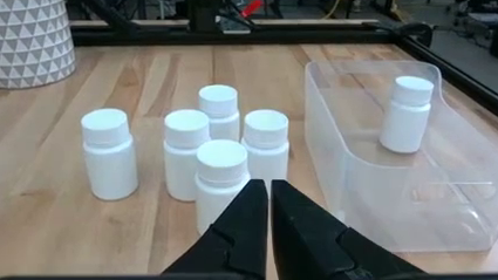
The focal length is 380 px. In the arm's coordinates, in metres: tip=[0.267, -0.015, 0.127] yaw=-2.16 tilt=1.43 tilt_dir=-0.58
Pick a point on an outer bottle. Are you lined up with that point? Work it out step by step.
Outer bottle: pixel (107, 137)
Going straight down, the gripper lands: below the image
Gap right in the image ≈ -0.117 m
Gap up in the image ≈ 0.175 m
Image right, in the arm's axes = (cos(yaw), sin(yaw)) = (cos(-2.16), sin(-2.16)) = (-0.556, -0.831)
Image up, in the arm's axes = (-sin(yaw), cos(yaw)) = (0.831, -0.556)
Move = gap right × image right + gap up × image up = -0.117 × (-0.556, -0.831) + 0.175 × (0.831, -0.556) = (0.210, 0.000) m
New position = tip + move = (0.267, -0.015) + (0.210, 0.000) = (0.477, -0.015) m
Distance to move = √(0.210² + 0.000²) = 0.210 m
Lined up (within 0.02 m)? 0.210 ≥ 0.02, so no
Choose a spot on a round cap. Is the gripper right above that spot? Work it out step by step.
Round cap: pixel (188, 121)
Going straight down, the gripper lands: below the image
Gap right in the image ≈ -0.054 m
Gap up in the image ≈ 0.187 m
Image right, in the arm's axes = (cos(yaw), sin(yaw)) = (cos(-2.16), sin(-2.16)) = (-0.556, -0.831)
Image up, in the arm's axes = (-sin(yaw), cos(yaw)) = (0.831, -0.556)
Move = gap right × image right + gap up × image up = -0.054 × (-0.556, -0.831) + 0.187 × (0.831, -0.556) = (0.185, -0.059) m
New position = tip + move = (0.267, -0.015) + (0.185, -0.059) = (0.452, -0.074) m
Distance to move = √(0.185² + (-0.059)²) = 0.194 m
Lined up (within 0.02 m)? 0.194 ≥ 0.02, so no
